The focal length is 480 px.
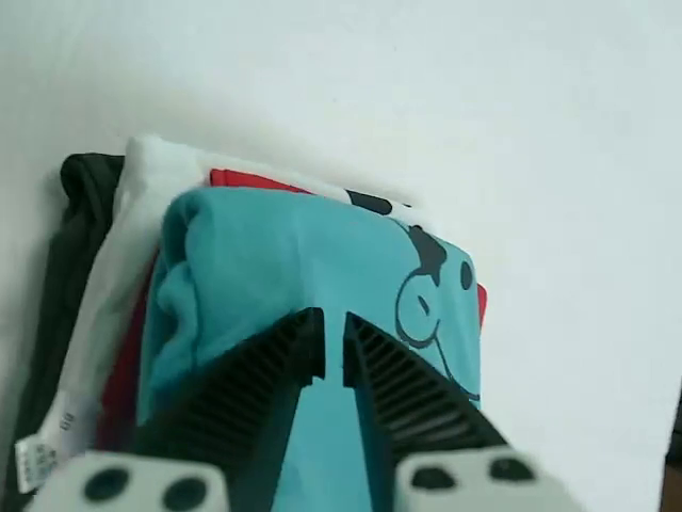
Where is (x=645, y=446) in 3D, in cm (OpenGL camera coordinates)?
(18.7, -12.1, -30.6)

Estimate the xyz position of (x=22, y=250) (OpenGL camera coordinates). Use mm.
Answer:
(-120, 2, -175)

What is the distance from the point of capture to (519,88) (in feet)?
0.822

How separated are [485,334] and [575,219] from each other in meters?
0.085

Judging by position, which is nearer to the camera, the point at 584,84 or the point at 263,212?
the point at 263,212

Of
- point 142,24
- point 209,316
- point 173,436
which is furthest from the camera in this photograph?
point 142,24

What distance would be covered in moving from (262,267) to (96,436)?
0.076m

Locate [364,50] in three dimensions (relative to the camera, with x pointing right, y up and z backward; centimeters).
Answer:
(0.6, 9.3, -21.8)

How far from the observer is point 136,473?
0.073 meters

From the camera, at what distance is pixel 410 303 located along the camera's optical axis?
0.168m

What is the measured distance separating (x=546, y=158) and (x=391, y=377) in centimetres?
19.8

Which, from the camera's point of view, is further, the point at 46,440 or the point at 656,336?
the point at 656,336

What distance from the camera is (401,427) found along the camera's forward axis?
90mm

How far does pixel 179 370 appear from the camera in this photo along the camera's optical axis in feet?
0.419

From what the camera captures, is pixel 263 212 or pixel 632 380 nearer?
pixel 263 212

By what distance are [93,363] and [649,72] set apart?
322mm

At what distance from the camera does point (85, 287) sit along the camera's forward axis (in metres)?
0.158

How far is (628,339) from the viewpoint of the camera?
0.293m

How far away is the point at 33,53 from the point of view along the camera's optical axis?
17.1 centimetres

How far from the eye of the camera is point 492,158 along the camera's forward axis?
0.247 metres

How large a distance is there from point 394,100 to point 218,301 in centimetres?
13.8

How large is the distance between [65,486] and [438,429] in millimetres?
61

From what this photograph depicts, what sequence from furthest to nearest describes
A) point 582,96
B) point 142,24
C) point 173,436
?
point 582,96 → point 142,24 → point 173,436
